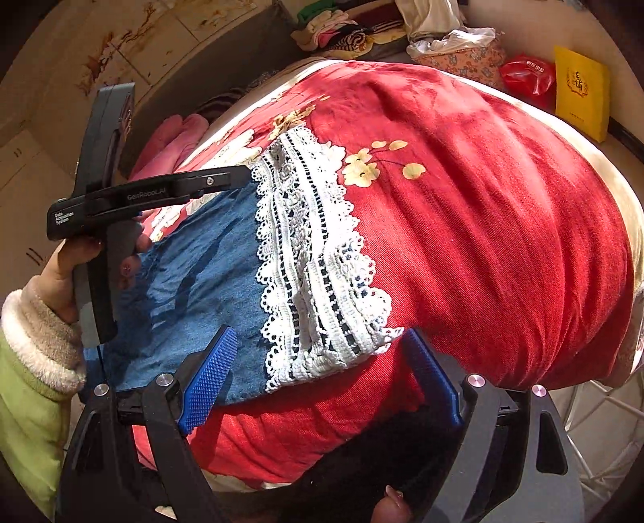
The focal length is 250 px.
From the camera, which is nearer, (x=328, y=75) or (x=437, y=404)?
(x=437, y=404)

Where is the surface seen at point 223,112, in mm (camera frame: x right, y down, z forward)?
(-645, -1023, 1343)

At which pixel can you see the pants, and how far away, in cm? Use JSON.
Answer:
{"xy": [209, 282], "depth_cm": 17.5}

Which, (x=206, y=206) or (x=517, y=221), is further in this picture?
(x=206, y=206)

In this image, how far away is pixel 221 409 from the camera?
5.39 inches

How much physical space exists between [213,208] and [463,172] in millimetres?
227

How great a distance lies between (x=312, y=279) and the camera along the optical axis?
10.8 cm

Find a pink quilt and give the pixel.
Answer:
(173, 137)

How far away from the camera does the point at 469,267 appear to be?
10.5 centimetres

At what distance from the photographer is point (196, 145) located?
3.433 feet

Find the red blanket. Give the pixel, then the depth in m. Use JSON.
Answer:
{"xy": [483, 225], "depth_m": 0.109}

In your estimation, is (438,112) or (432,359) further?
(438,112)

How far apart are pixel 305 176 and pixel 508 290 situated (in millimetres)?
147

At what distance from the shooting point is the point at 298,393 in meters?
0.120

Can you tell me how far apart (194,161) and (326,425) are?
738mm

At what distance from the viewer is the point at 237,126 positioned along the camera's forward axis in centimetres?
55.3

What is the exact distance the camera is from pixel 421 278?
115mm

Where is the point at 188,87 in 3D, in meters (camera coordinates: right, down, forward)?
(-1.097, -1.490, 1.449)

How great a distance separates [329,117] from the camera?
25.3cm

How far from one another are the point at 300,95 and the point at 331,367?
20.74 inches
